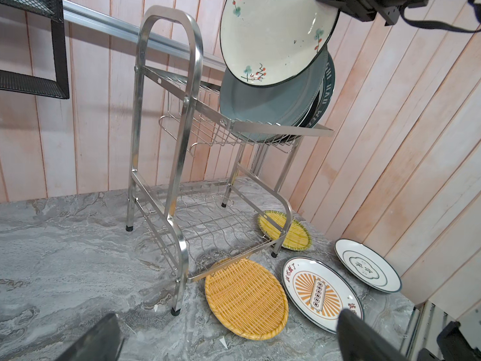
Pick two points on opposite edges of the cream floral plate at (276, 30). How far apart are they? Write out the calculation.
Actual size ~ 18.2 cm
Edge pixels: (220, 40), (327, 40)
Apparent size = 327 - 220 = 107 px
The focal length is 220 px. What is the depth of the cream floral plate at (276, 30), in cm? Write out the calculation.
Depth = focal length * actual size / apparent size = 220 * 18.2 / 107 = 37.4 cm
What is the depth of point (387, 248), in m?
0.717
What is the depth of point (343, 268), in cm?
65.6
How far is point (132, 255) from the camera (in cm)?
46.9
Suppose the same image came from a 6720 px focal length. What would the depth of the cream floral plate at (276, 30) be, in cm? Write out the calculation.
Depth = focal length * actual size / apparent size = 6720 * 18.2 / 107 = 1143.0 cm
